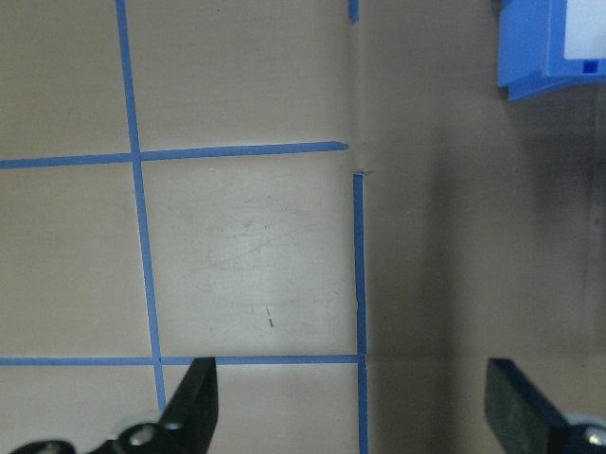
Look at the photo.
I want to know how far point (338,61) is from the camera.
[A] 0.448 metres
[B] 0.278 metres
A
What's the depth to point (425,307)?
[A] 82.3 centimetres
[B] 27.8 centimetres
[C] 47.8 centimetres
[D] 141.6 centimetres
C
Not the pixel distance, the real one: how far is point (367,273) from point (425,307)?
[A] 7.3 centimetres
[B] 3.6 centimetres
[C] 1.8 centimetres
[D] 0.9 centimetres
A
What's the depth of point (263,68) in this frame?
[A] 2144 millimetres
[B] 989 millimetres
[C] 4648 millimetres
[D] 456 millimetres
D
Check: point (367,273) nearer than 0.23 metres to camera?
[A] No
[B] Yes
A
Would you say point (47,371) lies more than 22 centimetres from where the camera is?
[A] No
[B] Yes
B
